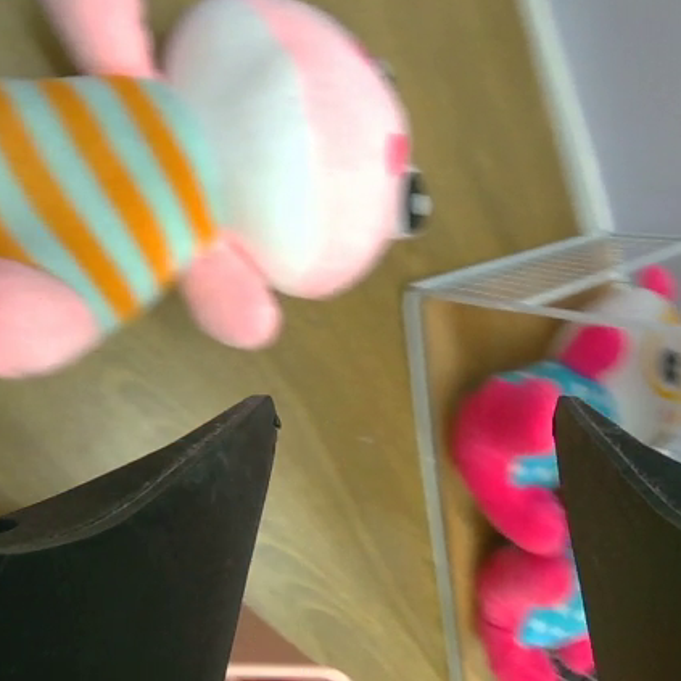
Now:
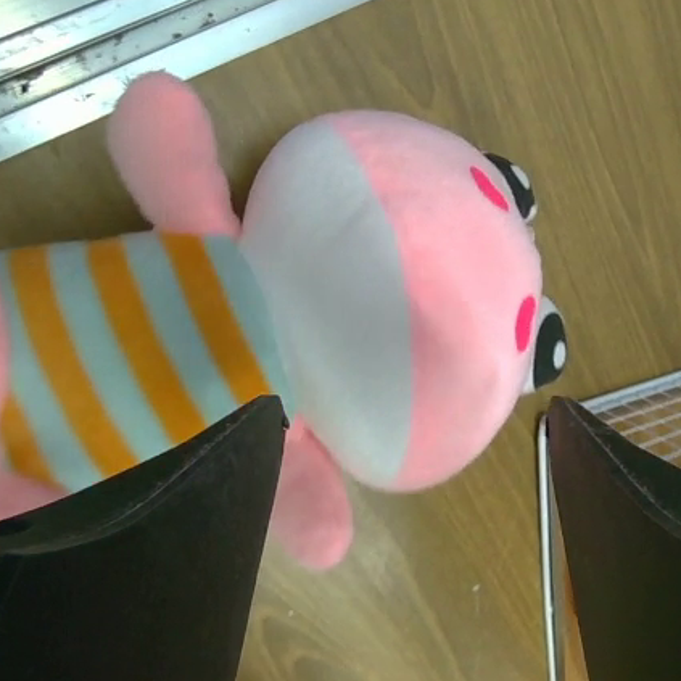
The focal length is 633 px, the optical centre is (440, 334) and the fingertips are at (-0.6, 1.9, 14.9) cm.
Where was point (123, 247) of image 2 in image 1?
[71, 82]
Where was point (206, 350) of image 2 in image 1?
[154, 160]
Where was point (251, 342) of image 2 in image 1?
[189, 158]
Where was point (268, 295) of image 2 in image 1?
[198, 123]
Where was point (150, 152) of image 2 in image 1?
[88, 3]
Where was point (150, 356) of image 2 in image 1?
[107, 162]
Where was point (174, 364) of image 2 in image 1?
[128, 170]
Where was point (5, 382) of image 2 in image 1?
out of view
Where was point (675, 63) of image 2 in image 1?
[492, 1]
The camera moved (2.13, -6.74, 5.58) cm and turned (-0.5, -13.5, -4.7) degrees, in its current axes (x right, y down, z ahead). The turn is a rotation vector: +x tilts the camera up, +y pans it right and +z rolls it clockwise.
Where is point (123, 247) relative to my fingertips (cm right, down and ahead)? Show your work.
Match in image 1: (71, 82)
Lens distortion: small
Corrected for the turn = (71, 82) rotated by (0.5, 13.5, 4.7) degrees = (268, 79)
Parallax in y = 79 − 247 = -168 px
Pixels from centre = 79 − 334 = -255 px
Depth = (focal length × move down − pixels from centre × move ahead) / parallax = (633 × (-6.74) − (-255) × 5.58) / (-168) = (-4266.42 − (-1422.9)) / (-168) = -2843.52 / (-168) = 16.9 cm
Right of the camera = (x − centre x) × depth / focal length = (123 − 440) × 16.9 / 633 = -8.5 cm
Down from the camera = (y − centre y) × depth / focal length = (247 − 334) × 16.9 / 633 = -2.3 cm
From the fingertips = (right, down, depth) − fingertips = (-8.5, -2.3, 16.9) − (-0.6, 1.9, 14.9) = (-7.9, -4.2, 2.0) cm
If I closed now, would that point be between the fingertips? no
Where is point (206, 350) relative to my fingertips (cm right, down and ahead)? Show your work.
Match in image 1: (154, 160)
Lens distortion: small
Corrected for the turn = (154, 160) rotated by (0.5, 13.5, 4.7) degrees = (332, 151)
Parallax in y = 151 − 350 = -199 px
Pixels from centre = 151 − 334 = -183 px
Depth = (focal length × move down − pixels from centre × move ahead) / parallax = (633 × (-6.74) − (-183) × 5.58) / (-199) = (-4266.42 − (-1021.14)) / (-199) = -3245.28 / (-199) = 16.3 cm
Right of the camera = (x − centre x) × depth / focal length = (206 − 440) × 16.3 / 633 = -6.0 cm
Down from the camera = (y − centre y) × depth / focal length = (350 − 334) × 16.3 / 633 = 0.4 cm
From the fingertips = (right, down, depth) − fingertips = (-6.0, 0.4, 16.3) − (-0.6, 1.9, 14.9) = (-5.4, -1.5, 1.4) cm
If I closed now, would that point be between the fingertips? no
